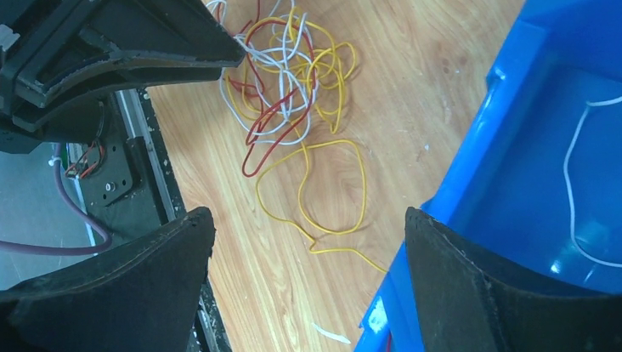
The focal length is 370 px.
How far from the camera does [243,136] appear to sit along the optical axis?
0.321m

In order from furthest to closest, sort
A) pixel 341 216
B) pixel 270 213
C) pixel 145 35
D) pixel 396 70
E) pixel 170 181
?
pixel 170 181, pixel 270 213, pixel 341 216, pixel 396 70, pixel 145 35

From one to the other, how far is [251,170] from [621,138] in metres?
0.253

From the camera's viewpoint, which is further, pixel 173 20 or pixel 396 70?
pixel 396 70

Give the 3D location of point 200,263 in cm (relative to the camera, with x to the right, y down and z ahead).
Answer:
(-4.0, 3.1, 13.3)

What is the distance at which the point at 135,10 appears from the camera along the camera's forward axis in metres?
0.190

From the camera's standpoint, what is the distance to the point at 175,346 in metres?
0.112

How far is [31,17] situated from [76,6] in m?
0.018

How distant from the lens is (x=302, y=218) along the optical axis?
0.293 meters

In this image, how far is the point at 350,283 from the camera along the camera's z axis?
27.4 centimetres

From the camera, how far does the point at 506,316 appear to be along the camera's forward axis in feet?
0.208

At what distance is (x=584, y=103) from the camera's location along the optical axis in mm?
193

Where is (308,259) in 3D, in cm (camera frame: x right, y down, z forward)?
(-0.2, 6.7, 29.2)

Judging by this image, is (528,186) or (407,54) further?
(407,54)

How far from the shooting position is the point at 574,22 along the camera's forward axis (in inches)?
5.57

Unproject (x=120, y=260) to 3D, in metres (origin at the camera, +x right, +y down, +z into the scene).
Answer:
(-0.047, 0.021, 0.091)

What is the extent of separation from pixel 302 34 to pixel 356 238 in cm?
16.3

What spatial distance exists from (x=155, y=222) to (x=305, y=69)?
22.9 cm

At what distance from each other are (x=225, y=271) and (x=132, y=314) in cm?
26.0

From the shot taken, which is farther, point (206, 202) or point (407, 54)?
point (206, 202)

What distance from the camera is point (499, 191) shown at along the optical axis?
0.714 ft

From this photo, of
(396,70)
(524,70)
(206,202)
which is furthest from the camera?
(206,202)

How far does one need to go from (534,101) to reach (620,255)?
93 millimetres
